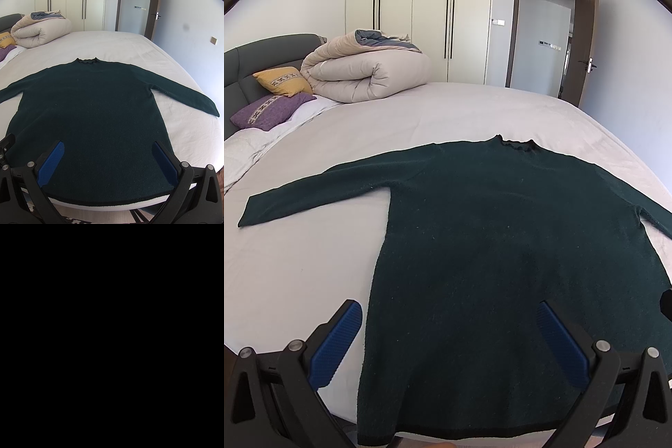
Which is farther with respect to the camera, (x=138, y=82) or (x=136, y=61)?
(x=136, y=61)

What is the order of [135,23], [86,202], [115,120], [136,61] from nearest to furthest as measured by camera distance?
[86,202]
[115,120]
[136,61]
[135,23]

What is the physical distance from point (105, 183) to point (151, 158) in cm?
12.5

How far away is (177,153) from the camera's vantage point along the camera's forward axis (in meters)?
0.241

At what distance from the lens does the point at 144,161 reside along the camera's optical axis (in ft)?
0.747

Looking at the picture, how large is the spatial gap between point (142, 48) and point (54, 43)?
1.025m

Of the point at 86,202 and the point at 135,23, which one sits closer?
the point at 86,202

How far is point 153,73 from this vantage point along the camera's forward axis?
1.614ft

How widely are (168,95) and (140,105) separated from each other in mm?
148

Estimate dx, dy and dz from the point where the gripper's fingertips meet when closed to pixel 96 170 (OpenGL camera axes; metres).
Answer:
(-0.028, -0.092, -0.079)

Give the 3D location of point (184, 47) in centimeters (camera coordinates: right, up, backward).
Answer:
(121.0, 106.0, -122.2)

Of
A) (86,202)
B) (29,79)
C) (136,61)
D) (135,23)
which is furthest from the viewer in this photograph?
(135,23)

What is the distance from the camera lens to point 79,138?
0.256m

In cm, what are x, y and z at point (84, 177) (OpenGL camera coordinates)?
(-5.8, -14.1, -19.6)

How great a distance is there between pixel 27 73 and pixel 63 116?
0.596m

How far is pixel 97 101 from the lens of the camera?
341 mm

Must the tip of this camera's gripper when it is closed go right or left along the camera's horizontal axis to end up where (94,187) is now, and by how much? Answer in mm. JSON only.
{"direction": "left", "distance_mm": 31}

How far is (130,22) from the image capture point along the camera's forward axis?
2.710 meters

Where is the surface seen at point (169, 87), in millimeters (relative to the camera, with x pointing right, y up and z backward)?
(257, 107, -420)

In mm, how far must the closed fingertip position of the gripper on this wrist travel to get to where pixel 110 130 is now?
150

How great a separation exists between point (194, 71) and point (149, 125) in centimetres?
154.6

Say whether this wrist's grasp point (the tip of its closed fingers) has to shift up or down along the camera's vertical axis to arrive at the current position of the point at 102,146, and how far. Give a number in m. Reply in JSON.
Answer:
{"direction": "down", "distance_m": 0.047}

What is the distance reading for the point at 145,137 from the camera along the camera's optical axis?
0.270 metres

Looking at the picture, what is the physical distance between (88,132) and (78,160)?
0.079m

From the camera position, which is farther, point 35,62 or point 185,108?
point 35,62

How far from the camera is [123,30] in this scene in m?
2.923

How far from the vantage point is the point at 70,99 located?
0.340 m
